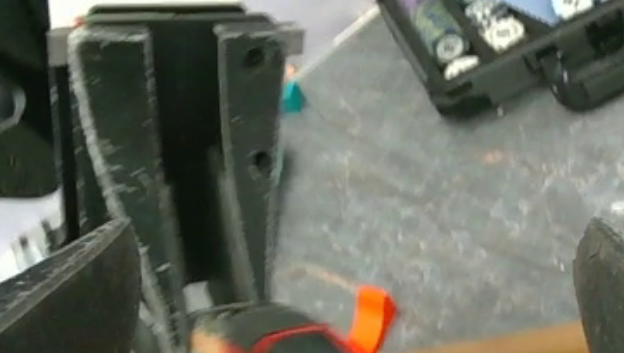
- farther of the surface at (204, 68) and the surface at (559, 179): The surface at (559, 179).
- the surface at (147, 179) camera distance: 22 centimetres.
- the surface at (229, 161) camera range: 23 centimetres.
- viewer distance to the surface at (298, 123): 80 centimetres.
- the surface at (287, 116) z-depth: 82 centimetres.
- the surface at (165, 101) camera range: 22 centimetres.
